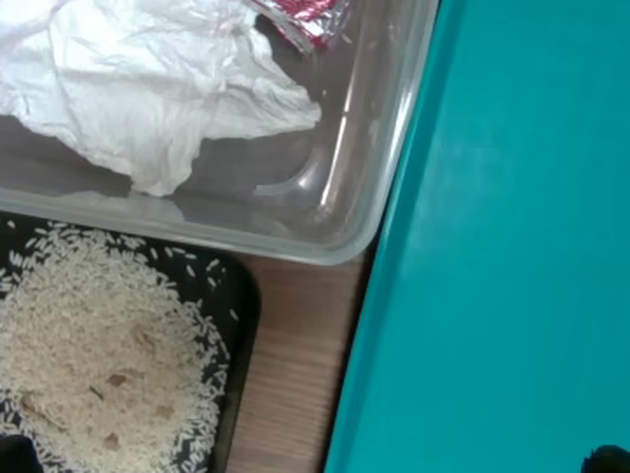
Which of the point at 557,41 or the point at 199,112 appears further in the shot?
the point at 557,41

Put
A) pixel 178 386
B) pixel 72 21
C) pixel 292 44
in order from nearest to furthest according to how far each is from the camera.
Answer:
pixel 72 21, pixel 292 44, pixel 178 386

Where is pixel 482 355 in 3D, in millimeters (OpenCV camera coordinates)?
(96, 68, 321)

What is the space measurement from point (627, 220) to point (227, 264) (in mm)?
224

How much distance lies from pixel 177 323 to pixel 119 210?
0.09 metres

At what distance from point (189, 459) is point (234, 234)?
0.17 metres

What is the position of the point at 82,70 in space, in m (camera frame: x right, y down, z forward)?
(-0.104, -0.074, 0.258)

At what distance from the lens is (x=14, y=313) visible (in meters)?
0.30

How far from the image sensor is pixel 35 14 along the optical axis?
0.26m

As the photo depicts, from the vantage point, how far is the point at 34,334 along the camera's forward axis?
0.30 metres

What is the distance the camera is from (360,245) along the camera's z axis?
0.20m

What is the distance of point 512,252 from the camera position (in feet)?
1.04

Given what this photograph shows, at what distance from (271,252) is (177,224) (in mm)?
40

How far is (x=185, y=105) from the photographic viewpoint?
270mm

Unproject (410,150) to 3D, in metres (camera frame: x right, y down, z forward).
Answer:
(0.051, -0.045, 0.306)

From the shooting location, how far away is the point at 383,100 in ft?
0.69

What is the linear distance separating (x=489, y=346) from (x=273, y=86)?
0.609ft

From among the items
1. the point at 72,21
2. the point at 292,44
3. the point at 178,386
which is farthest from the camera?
the point at 178,386

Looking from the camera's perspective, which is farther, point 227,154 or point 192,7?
point 227,154

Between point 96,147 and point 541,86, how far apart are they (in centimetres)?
23.2

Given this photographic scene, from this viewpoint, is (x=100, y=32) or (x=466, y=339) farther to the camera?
(x=466, y=339)

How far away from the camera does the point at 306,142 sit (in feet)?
0.98

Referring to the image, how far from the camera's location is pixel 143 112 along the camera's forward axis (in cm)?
27.1
